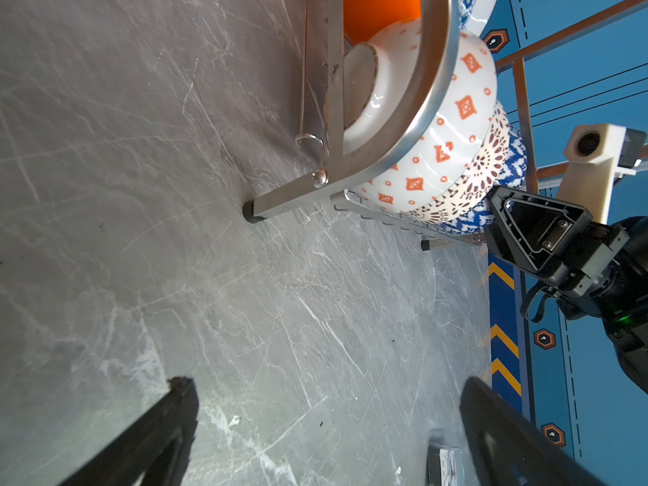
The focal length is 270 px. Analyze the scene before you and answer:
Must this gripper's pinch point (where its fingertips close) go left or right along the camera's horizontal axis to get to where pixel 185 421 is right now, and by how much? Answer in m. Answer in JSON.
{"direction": "left", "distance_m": 0.044}

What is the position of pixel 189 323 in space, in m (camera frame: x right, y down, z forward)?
(-0.082, 0.046, 0.170)

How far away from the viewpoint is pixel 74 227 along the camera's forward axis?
136 mm

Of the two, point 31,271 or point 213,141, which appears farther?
point 213,141

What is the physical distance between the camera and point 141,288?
153 millimetres

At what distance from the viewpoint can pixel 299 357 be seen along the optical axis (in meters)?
0.23

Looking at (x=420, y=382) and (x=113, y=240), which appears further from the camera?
(x=420, y=382)

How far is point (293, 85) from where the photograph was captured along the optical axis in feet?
0.82

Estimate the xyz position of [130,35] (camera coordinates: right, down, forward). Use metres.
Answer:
(-0.111, -0.112, 0.158)

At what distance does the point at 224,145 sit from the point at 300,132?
2.35 inches

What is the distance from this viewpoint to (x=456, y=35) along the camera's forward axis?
0.11 meters

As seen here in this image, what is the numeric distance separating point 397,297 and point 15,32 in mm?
365

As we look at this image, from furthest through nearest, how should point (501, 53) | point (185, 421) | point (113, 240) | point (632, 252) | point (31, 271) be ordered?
point (501, 53), point (632, 252), point (113, 240), point (31, 271), point (185, 421)

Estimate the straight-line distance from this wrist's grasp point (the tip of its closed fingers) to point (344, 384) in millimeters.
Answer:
192

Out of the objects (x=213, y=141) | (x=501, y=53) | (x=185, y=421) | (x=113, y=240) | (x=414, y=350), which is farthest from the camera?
(x=501, y=53)

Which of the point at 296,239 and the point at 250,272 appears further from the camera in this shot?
the point at 296,239

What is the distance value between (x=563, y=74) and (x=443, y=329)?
0.51 metres

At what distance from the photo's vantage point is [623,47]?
44.3 cm

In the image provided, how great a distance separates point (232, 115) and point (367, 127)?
0.11 metres

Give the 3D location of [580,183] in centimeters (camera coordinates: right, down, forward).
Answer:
(24.3, -5.3, 25.0)

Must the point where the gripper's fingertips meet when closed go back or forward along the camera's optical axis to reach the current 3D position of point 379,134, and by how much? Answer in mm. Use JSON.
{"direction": "forward", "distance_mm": 24}

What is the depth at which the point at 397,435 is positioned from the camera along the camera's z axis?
1.080 feet

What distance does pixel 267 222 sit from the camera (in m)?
0.22

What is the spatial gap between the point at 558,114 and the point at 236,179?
0.72 metres

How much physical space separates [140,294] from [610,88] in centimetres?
80.7

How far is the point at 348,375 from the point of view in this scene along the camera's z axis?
273 mm

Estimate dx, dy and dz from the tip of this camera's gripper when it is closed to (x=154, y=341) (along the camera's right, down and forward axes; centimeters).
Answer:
(-9.6, 0.2, 6.1)
